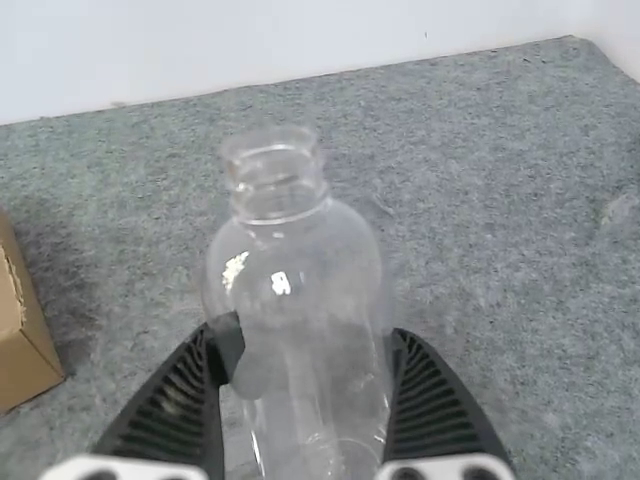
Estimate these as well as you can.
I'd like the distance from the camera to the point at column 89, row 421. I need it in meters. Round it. I'd say 0.24 meters.
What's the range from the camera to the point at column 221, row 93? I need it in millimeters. 472 millimeters.
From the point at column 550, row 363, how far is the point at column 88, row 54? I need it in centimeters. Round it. Estimated: 45 centimeters.
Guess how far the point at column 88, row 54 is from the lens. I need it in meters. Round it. I'd estimate 0.42 meters.
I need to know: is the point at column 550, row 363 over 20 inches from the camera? no
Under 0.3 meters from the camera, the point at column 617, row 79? no
